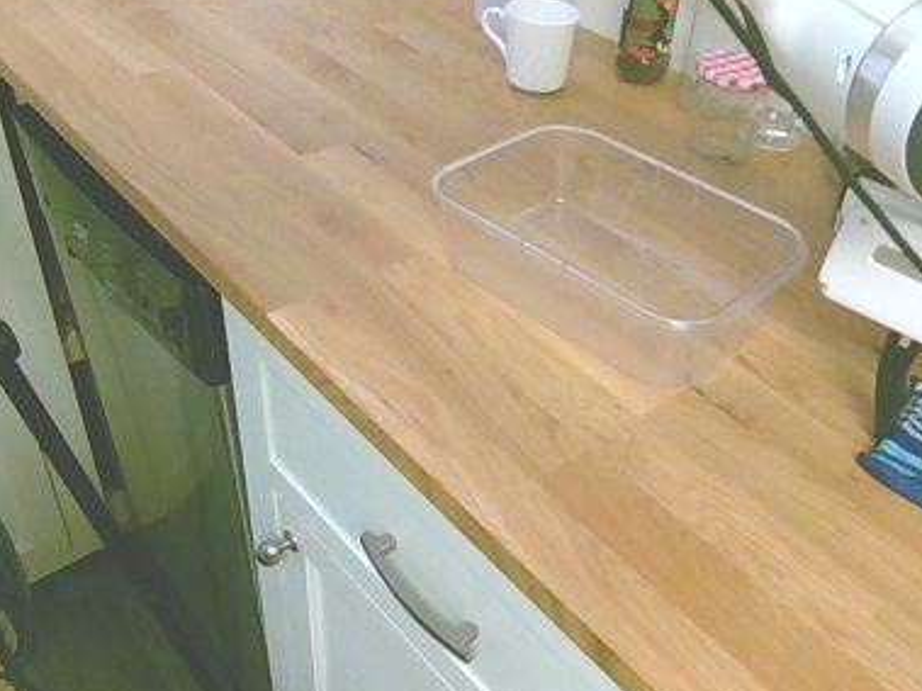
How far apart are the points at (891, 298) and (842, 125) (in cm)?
16.2
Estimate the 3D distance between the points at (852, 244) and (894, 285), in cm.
3.5
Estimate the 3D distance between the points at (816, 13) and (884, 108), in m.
0.07
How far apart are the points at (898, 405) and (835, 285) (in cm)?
9.2
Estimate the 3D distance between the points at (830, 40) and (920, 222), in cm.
14.8
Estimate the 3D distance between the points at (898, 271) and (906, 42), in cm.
18.8
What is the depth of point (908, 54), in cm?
42.3
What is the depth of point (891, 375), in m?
0.62
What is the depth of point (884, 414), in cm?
63.7
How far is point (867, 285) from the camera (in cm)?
59.7
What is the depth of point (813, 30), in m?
0.47
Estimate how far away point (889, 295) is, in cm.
58.9
